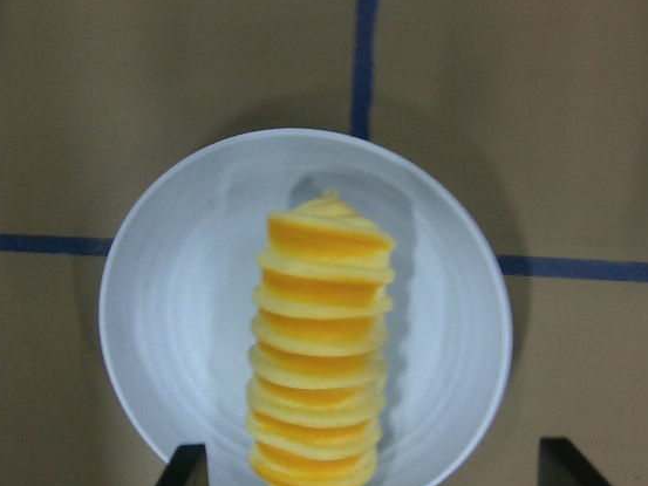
Work out how far the surface at 479,334 is from the camera's viewpoint.
[A] 62.0 centimetres
[B] 39.8 centimetres
[C] 25.5 centimetres

C

Check: the surface at 174,226 nearer than 48 centimetres to camera?
[A] No
[B] Yes

B

How far apart are the surface at 479,334 and the surface at 204,237 in real space, point to point?
[A] 8.0 centimetres
[B] 14.4 centimetres
[C] 4.4 centimetres

B

In three-dimensional space, how far apart are the surface at 551,330 and the surface at 626,306?
[A] 3.6 centimetres
[B] 2.5 centimetres

A

Can you tell how far the surface at 563,73 is from the camera?
[A] 24.0 centimetres
[B] 50.6 centimetres
[C] 11.4 centimetres
[D] 106.6 centimetres

A

